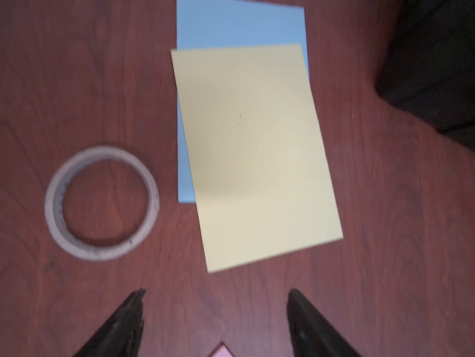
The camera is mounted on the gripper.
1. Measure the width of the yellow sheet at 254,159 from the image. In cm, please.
15 cm.
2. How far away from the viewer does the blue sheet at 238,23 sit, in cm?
23 cm.
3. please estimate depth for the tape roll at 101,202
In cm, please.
19 cm.
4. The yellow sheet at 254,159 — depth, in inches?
8 in.
